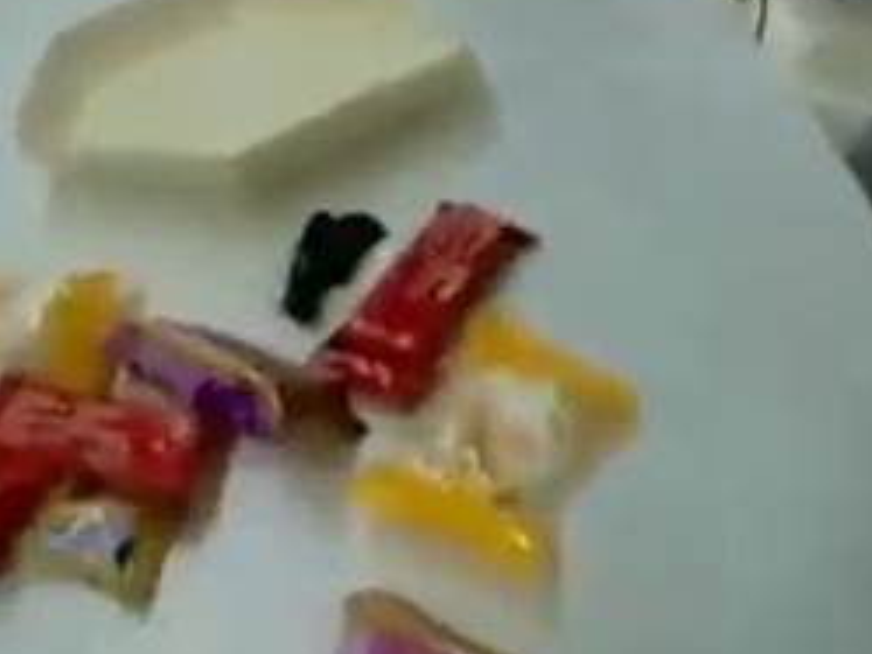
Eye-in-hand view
Which 3D move takes the cream hexagonal tray at pixel (239, 78) to the red wrapper at pixel (386, 351), stated as camera left/right, up/down and forward/back distances? I need it in centimetres. Use signs: + is right and down and forward.

[6.5, 14.5, -12.3]

Given a maximum jaw aperture of 1.6 cm, is the red wrapper too wide to be grasped between the jaws? Write 1 for yes and 0 for no.

1

